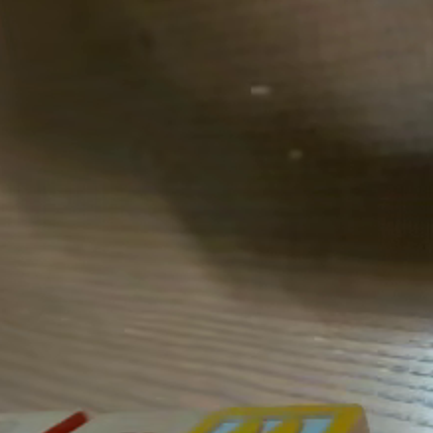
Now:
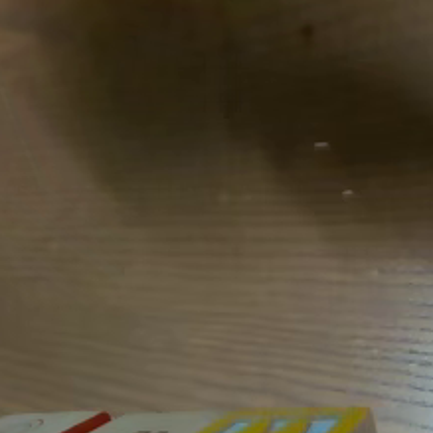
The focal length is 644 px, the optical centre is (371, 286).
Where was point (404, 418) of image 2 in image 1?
[376, 431]
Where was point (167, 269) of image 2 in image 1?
[86, 246]
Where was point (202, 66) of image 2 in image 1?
out of view
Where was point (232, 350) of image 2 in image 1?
[169, 344]
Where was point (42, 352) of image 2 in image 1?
out of view
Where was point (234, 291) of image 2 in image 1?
[165, 274]
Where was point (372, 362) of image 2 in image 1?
[334, 365]
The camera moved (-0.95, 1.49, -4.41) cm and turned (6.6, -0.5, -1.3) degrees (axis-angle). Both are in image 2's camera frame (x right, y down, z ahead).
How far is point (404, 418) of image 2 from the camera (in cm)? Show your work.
In image 1: (376, 431)
Lens distortion: small
Corrected for the turn = (376, 431) rotated by (-6.6, 0.5, 1.3) degrees = (378, 512)
Shift in y = 512 - 418 = 94 px
Pixels from centre = 512 - 286 = 226 px
Depth = (focal length * move down - pixels from centre * move ahead) / shift = (644 * 1.49 - 226 * (-4.41)) / 94 = (959.56 - (-996.66)) / 94 = 1956.22 / 94 = 20.8 cm
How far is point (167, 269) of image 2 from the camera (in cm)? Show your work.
In image 1: (86, 246)
Lens distortion: small
Corrected for the turn = (86, 246) rotated by (-6.6, 0.5, 1.3) degrees = (93, 314)
Shift in x = 93 - 167 = -74 px
Pixels from centre = 93 - 371 = -278 px
Depth = (focal length * move right - pixels from centre * move ahead) / shift = (644 * (-0.95) - (-278) * (-4.41)) / (-74) = (-611.8 - 1225.98) / (-74) = -1837.78 / (-74) = 24.8 cm
